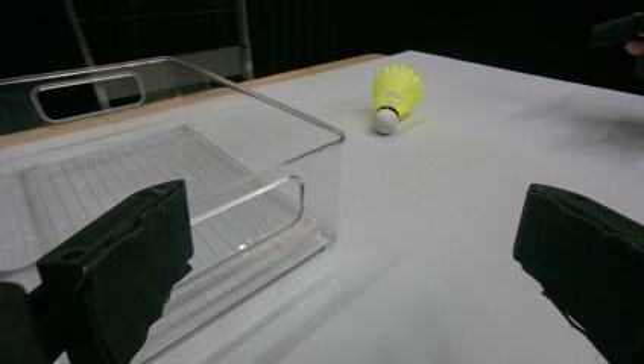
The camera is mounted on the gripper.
1. Need depth of the shuttlecock located at (x=395, y=94) from the camera.
0.37 m
2. Need depth of point (x=243, y=331) from the camera.
0.17 m
3. Need depth of the bin located at (x=154, y=173) from the camera.
0.28 m
